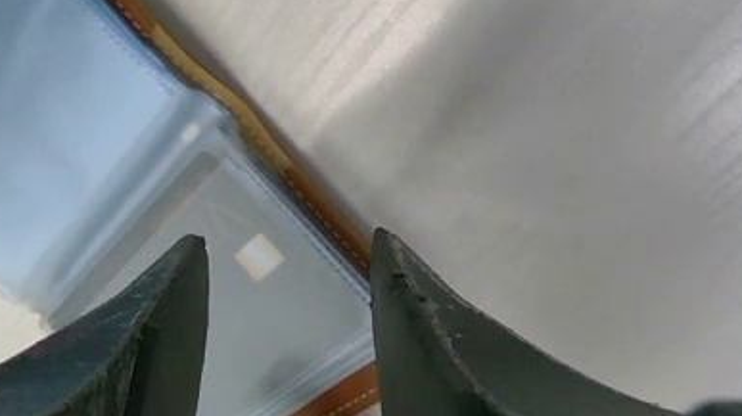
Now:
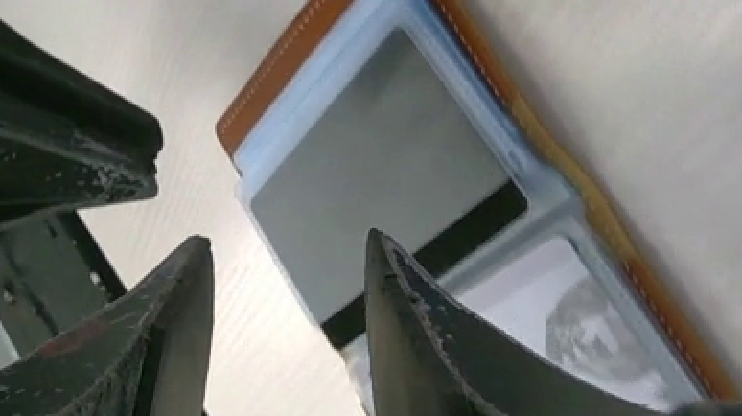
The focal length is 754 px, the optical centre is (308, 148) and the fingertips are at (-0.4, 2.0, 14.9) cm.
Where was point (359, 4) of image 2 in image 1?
out of view
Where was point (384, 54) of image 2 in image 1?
[17, 2]
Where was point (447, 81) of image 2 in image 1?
[86, 22]
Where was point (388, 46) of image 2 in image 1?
out of view
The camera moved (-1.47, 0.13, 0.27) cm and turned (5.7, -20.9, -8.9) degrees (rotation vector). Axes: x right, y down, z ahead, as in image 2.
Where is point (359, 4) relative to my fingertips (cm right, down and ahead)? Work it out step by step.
Same point in image 1: out of view, so can't triangulate
Depth ≈ 19.3 cm
Right of the camera = (x − centre x) × depth / focal length = (359 − 308) × 19.3 / 754 = 1.3 cm
Down from the camera = (y − centre y) × depth / focal length = (4 − 148) × 19.3 / 754 = -3.7 cm
Offset = (right, down, depth) − fingertips = (1.3, -3.7, 19.3) − (-0.4, 2.0, 14.9) = (1.7, -5.7, 4.4) cm
Would closing now pinch that exact spot? no
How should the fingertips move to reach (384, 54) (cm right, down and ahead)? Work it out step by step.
Same point in image 1: (17, 2)
Lens distortion: small
Corrected for the turn = (17, 2) rotated by (-5.7, 20.9, 8.9) degrees = (325, 66)
Parallax in x = 325 − 384 = -59 px
Pixels from centre = 325 − 308 = 17 px
Depth = (focal length × move right − pixels from centre × move ahead) / parallax = (754 × (-1.47) − 17 × 0.27) / (-59) = (-1108.38 − 4.59) / (-59) = -1112.97 / (-59) = 18.9 cm
Right of the camera = (x − centre x) × depth / focal length = (384 − 308) × 18.9 / 754 = 1.9 cm
Down from the camera = (y − centre y) × depth / focal length = (54 − 148) × 18.9 / 754 = -2.4 cm
Offset = (right, down, depth) − fingertips = (1.9, -2.4, 18.9) − (-0.4, 2.0, 14.9) = (2.3, -4.4, 4.0) cm
Would closing now pinch that exact spot? no
